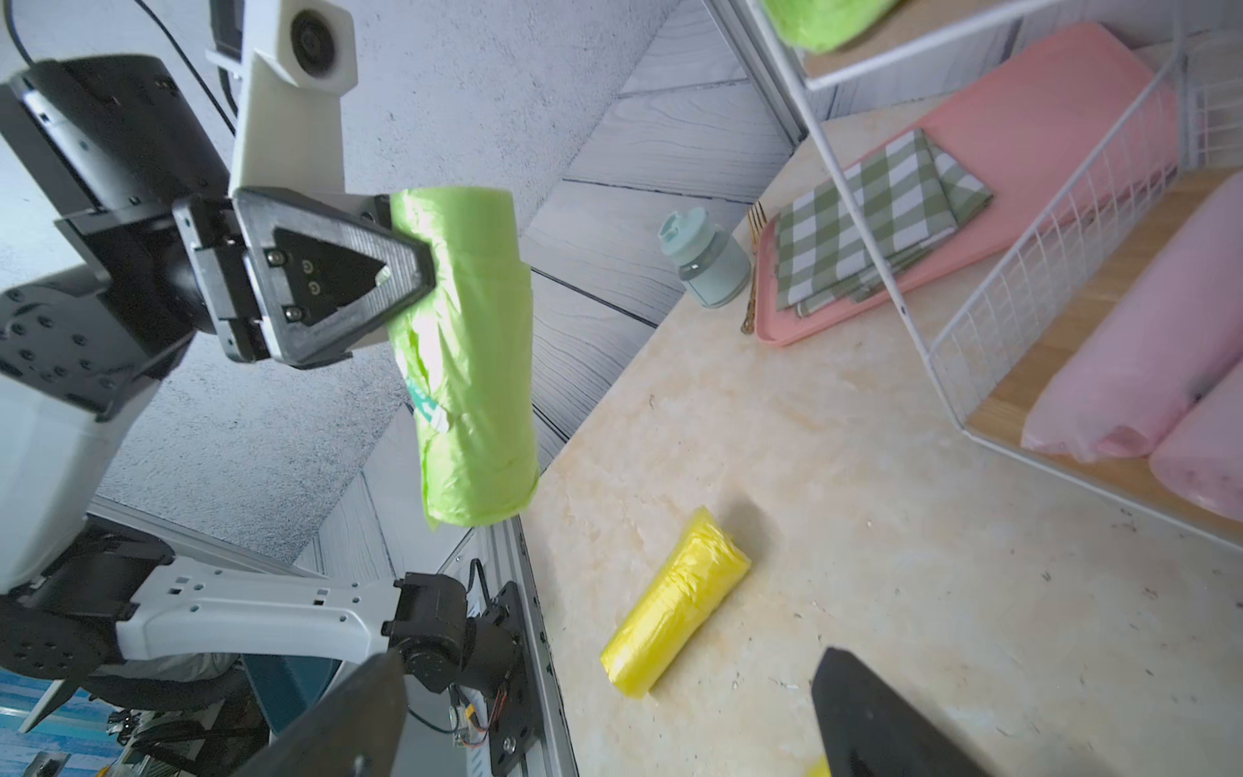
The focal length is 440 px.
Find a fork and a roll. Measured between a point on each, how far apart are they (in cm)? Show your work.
Fork: at (757, 219), depth ~ 57.0 cm
Roll: at (705, 568), depth ~ 32.7 cm
Offset across the image ~ 36.4 cm
Depth offset = 57.0 - 32.7 = 24.3 cm
Straight-line distance = sqrt(offset across the image**2 + depth offset**2) = sqrt(36.4**2 + 24.3**2) = 43.8 cm
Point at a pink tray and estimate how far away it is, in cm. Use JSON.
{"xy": [1029, 120], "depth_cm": 35.7}
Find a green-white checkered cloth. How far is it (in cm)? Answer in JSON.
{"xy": [917, 195], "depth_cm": 38.7}
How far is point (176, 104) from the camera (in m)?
0.198
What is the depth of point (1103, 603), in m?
0.205
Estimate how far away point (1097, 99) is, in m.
0.325
